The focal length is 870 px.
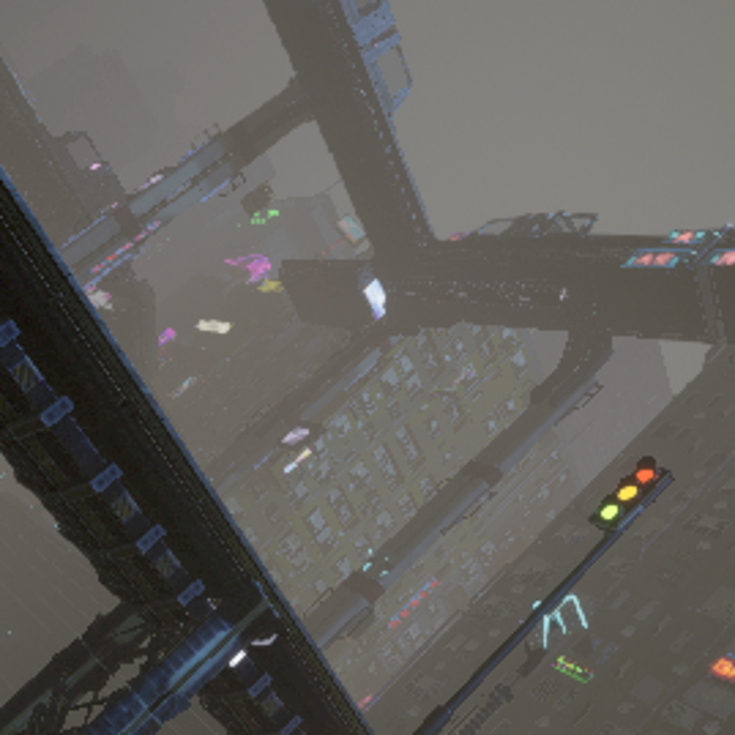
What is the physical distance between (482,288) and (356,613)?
22155 millimetres

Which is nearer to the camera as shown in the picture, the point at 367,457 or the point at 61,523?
the point at 61,523

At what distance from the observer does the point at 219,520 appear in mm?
15013

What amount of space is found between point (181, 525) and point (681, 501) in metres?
40.4

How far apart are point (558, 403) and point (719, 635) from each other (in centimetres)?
1511

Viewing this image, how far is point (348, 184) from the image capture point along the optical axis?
2339 inches

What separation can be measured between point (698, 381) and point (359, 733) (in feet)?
139

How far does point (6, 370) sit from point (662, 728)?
3229 centimetres

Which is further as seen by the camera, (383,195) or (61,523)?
(383,195)

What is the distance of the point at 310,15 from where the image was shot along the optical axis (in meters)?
53.0

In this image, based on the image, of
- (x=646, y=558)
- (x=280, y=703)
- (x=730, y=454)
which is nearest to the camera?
(x=280, y=703)

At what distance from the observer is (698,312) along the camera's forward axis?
45.3m

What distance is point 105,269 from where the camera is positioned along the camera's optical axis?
51.5 m

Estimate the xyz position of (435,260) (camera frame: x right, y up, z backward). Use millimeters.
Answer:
(3979, 5884, -57488)

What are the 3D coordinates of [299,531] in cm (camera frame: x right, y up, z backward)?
(-605, -1469, -7541)

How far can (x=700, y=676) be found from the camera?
36840 millimetres

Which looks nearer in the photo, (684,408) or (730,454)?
(730,454)

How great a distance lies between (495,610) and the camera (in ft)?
148

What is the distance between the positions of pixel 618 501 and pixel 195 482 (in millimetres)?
11386

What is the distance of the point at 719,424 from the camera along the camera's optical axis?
52.3 meters

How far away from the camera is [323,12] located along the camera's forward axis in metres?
52.5

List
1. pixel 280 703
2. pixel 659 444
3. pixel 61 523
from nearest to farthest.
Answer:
1. pixel 61 523
2. pixel 280 703
3. pixel 659 444

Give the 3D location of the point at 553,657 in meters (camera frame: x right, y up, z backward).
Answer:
(8.89, -13.98, -40.78)
